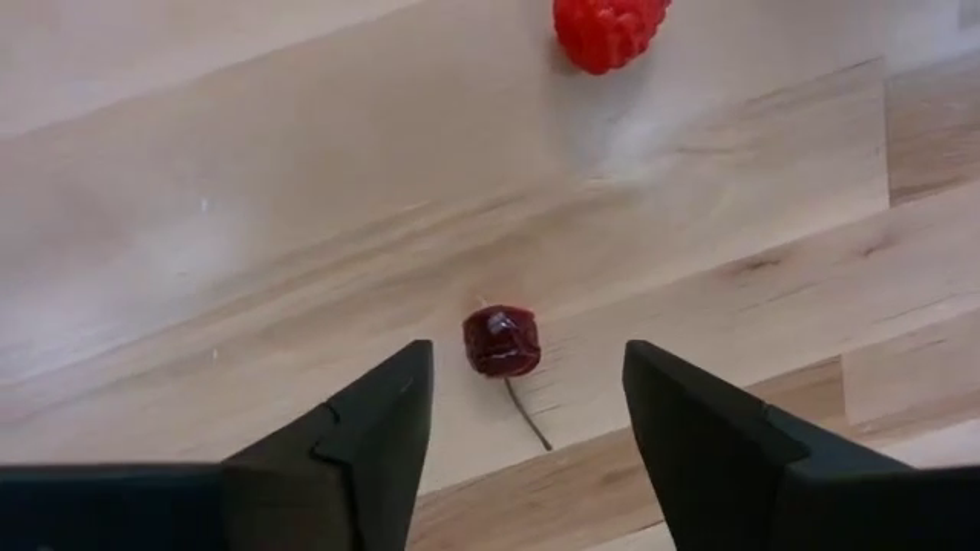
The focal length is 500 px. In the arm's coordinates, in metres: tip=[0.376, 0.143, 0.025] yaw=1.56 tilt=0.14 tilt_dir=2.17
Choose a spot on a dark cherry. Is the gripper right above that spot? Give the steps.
Dark cherry: at (501, 340)
Spot straight below the gripper: (525, 335)
Offset right in the picture ≈ -0.006 m
Offset up in the picture ≈ -0.001 m
Picture right, in the arm's axes = (cos(yaw), sin(yaw)) = (cos(1.56), sin(1.56)) = (0.011, 1.000)
Picture up, in the arm's axes = (-sin(yaw), cos(yaw)) = (-1.000, 0.011)
Move = offset right × picture right + offset up × picture up = -0.006 × (0.011, 1.000) + (-0.001) × (-1.000, 0.011) = (0.001, -0.006) m
Goal = tip + move = (0.376, 0.143) + (0.001, -0.006) = (0.377, 0.137) m
Length of the move = √(0.001² + (-0.006)²) = 0.006 m
Lined up (within 0.02 m)? 0.006 < 0.02, so yes
